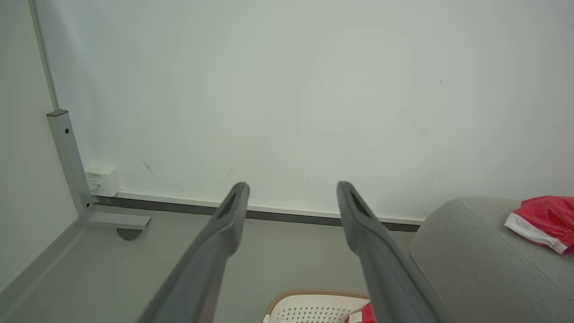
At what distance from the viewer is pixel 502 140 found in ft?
2.490

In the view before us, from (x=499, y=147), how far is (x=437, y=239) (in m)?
0.502

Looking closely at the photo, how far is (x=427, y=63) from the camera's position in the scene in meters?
0.621

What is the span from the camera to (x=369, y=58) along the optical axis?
23.81 inches

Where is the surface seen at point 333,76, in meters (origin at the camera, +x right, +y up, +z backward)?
(0.131, 0.275, -0.622)

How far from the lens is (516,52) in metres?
0.616

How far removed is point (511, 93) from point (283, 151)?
77.3cm

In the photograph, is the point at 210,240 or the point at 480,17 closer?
the point at 210,240

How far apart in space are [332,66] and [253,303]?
0.680 m

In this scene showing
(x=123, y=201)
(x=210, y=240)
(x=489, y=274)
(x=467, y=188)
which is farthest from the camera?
(x=467, y=188)

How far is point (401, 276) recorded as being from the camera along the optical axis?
0.061 metres

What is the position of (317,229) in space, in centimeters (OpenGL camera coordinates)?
(11.5, -22.7, -85.2)

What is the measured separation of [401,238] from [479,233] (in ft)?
1.288

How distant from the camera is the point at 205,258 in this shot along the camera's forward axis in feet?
0.226

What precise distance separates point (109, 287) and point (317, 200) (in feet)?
2.180

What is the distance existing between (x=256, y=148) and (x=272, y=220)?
0.305 metres

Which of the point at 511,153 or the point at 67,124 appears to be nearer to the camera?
the point at 67,124

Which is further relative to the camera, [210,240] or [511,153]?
[511,153]

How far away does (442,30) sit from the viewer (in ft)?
1.905

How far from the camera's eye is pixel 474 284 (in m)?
0.464

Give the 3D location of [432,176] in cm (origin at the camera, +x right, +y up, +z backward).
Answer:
(54.6, -1.9, -81.5)

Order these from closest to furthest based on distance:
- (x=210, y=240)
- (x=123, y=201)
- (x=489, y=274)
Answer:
(x=210, y=240)
(x=489, y=274)
(x=123, y=201)

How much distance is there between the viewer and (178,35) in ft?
1.790
